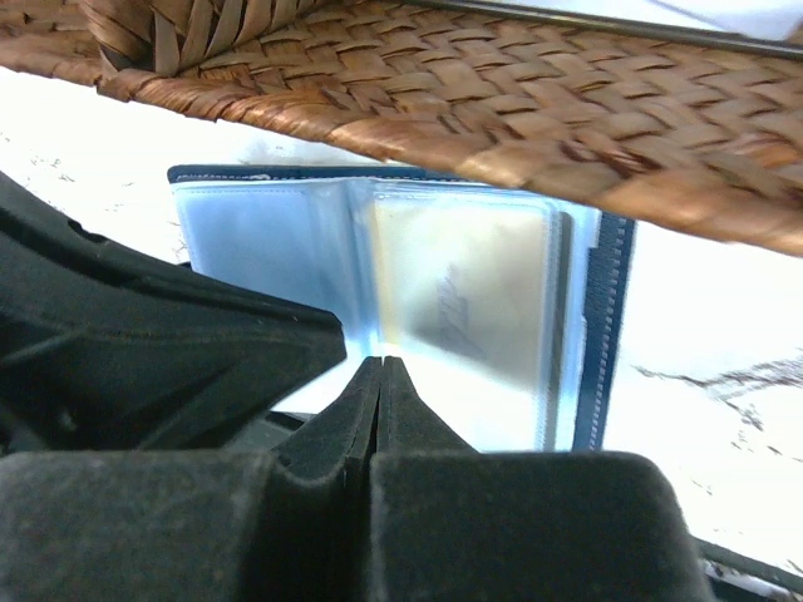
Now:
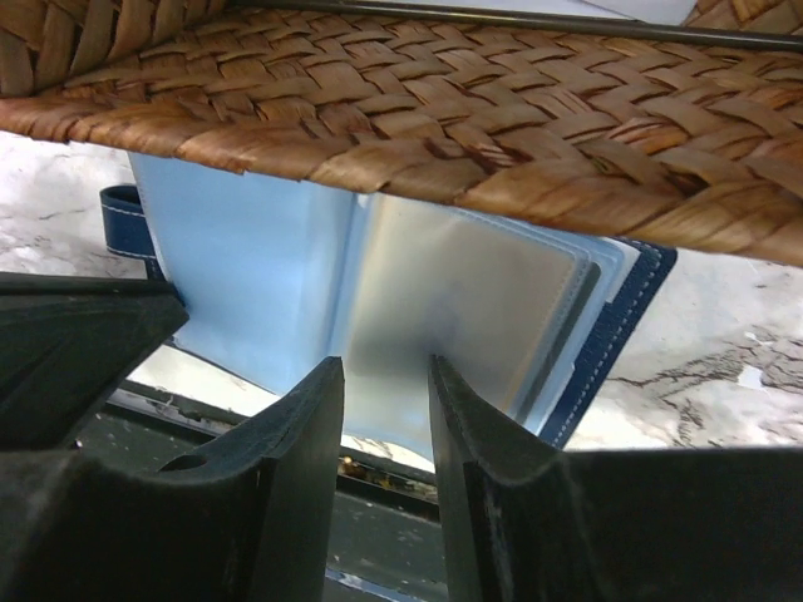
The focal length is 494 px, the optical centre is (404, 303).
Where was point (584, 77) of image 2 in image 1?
[690, 88]
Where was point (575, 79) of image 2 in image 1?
[682, 90]
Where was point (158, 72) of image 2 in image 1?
[284, 58]
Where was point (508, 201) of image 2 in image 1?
[649, 206]
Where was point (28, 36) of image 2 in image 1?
[178, 21]
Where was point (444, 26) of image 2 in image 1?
[544, 29]
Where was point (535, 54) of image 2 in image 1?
[637, 62]
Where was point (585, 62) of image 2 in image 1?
[687, 73]
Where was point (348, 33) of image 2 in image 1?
[452, 30]
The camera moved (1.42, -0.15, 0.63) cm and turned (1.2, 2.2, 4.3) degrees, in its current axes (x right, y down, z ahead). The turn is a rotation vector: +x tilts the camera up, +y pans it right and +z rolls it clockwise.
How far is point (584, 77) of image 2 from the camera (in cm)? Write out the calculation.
Same point in image 1: (690, 88)
Lens distortion: small
With the camera's turn undone = (690, 88) rotated by (-1.2, -2.2, -4.3) degrees = (647, 85)
Disparity in x = 647 - 584 = 63 px
Pixels from centre = 647 - 404 = 243 px
Depth = (focal length · move right - pixels from centre · move ahead) / disparity = (494 · 1.42 - 243 · 0.63) / 63 = (701.48 - 153.09) / 63 = 548.39 / 63 = 8.7 cm
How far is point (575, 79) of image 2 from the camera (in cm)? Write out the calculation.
Same point in image 1: (682, 90)
Lens distortion: small
With the camera's turn undone = (682, 90) rotated by (-1.2, -2.2, -4.3) degrees = (639, 87)
Disparity in x = 639 - 575 = 64 px
Pixels from centre = 639 - 404 = 235 px
Depth = (focal length · move right - pixels from centre · move ahead) / disparity = (494 · 1.42 - 235 · 0.63) / 64 = (701.48 - 148.05) / 64 = 553.43 / 64 = 8.6 cm
